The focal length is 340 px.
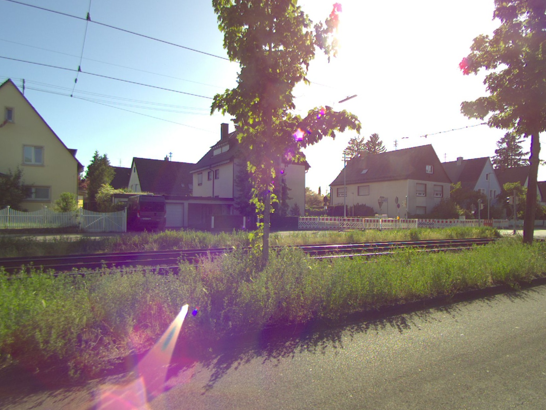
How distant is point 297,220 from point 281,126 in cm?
2422

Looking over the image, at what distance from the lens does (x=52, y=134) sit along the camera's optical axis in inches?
986

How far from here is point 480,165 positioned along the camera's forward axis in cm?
5925

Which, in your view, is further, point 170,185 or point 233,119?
point 170,185

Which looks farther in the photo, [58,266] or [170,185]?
[170,185]

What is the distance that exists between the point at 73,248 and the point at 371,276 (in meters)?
9.83

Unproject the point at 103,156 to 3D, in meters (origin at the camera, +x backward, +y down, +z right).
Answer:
(-34.04, -4.77, -17.39)

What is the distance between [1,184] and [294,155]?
2443 centimetres

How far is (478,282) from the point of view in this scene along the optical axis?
6762mm

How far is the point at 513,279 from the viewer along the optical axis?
7.33 m

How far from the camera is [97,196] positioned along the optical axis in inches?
1072

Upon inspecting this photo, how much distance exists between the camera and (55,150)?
25104mm

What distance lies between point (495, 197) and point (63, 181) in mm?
63076

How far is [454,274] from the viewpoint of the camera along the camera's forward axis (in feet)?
21.3

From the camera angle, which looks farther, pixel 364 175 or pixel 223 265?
pixel 364 175

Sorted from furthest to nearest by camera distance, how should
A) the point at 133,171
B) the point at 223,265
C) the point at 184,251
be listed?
the point at 133,171 > the point at 184,251 > the point at 223,265

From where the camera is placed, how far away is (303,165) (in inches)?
1516

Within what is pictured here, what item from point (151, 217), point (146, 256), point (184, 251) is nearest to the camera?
point (146, 256)

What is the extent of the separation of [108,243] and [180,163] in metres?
47.6

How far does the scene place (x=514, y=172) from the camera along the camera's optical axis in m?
68.9

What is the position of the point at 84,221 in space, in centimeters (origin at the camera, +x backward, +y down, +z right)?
(-2084, 102, -1188)

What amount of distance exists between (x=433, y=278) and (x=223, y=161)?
30.0 meters

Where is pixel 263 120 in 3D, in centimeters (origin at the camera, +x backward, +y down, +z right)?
(-571, -135, -16)
